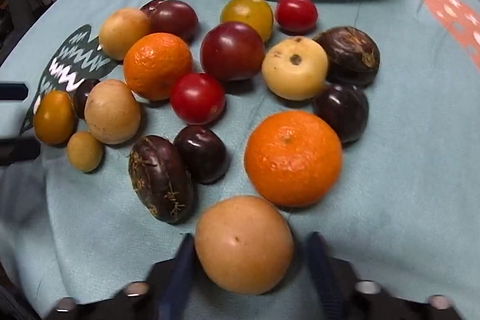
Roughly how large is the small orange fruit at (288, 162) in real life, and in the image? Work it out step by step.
Physical size ≈ 4.2 cm
Edges: (261, 194), (324, 122)
Apparent size = sqrt((324 - 261)^2 + (194 - 122)^2) = 96 px
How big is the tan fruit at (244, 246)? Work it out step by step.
Physical size ≈ 4.2 cm
Edges: (229, 198), (260, 293)
Apparent size = sqrt((260 - 229)^2 + (293 - 198)^2) = 100 px
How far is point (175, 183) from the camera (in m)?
0.113
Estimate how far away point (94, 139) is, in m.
0.145
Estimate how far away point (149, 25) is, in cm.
16.6
